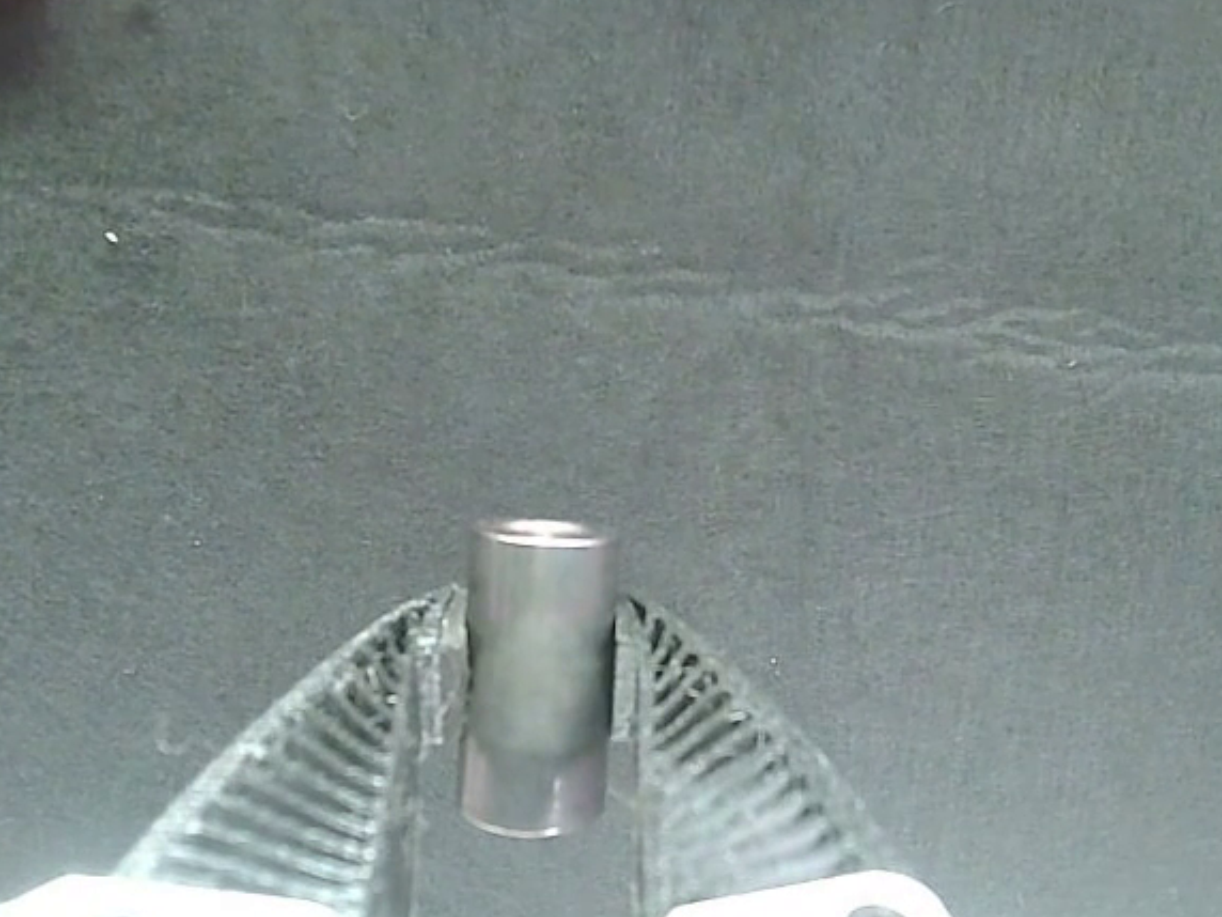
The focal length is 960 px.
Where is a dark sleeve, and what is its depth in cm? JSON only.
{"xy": [535, 676], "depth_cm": 12.5}
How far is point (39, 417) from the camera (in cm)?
25.5
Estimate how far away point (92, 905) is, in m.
0.075
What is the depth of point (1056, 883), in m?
0.294
